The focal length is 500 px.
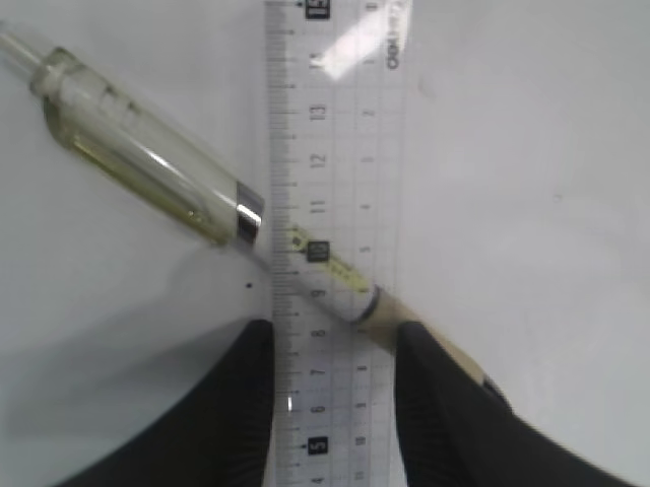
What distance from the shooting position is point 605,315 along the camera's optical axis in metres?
0.14

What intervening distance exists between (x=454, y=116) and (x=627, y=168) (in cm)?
5.4

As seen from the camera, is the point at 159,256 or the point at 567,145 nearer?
the point at 159,256

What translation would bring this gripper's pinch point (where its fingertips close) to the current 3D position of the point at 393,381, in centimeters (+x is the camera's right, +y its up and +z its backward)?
(1.5, -0.8, -0.7)

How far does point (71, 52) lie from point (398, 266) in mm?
85

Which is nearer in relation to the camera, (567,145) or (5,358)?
(5,358)

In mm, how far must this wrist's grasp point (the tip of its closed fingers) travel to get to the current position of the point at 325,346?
4

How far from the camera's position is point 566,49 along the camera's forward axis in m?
0.13

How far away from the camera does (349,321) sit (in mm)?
121

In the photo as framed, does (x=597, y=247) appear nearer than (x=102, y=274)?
No

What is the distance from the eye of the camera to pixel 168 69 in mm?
106

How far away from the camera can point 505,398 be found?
0.14 m

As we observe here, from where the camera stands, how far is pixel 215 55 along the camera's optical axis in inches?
4.26

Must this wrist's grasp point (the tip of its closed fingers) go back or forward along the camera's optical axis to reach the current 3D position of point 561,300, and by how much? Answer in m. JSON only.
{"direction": "forward", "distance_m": 0.019}

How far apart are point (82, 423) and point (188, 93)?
0.254 ft

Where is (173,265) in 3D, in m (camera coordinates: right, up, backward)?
(-0.034, -0.009, -0.113)

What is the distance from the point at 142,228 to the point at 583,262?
4.55 inches

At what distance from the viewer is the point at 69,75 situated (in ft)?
0.33

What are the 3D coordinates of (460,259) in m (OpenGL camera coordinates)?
(0.035, -0.008, -0.130)

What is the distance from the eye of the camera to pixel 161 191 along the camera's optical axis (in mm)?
108

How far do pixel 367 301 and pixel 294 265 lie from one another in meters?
0.02

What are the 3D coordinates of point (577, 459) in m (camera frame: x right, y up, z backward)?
(0.034, -0.031, -0.068)

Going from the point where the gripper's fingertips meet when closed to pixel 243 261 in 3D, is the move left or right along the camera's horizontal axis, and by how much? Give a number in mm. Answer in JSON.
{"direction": "left", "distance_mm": 21}

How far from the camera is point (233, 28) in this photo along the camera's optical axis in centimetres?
10.8
